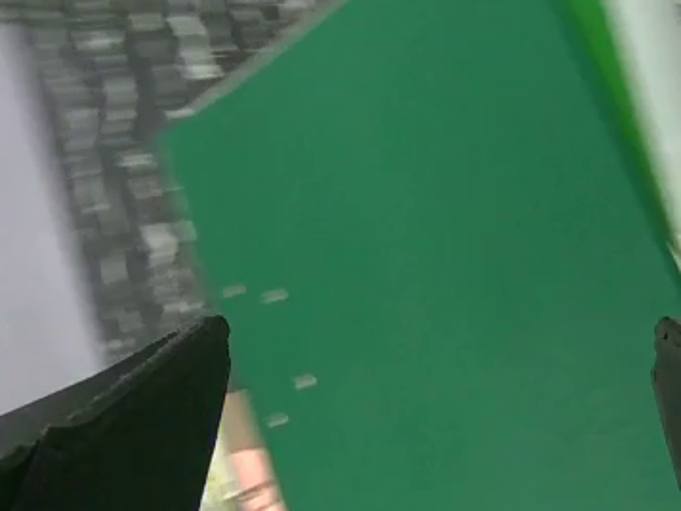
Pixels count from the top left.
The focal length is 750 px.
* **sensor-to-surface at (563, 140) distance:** 324 mm
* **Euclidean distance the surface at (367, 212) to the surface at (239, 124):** 109 mm
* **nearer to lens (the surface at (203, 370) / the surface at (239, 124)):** the surface at (203, 370)
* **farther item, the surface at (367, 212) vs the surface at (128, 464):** the surface at (367, 212)
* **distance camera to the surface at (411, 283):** 385 mm
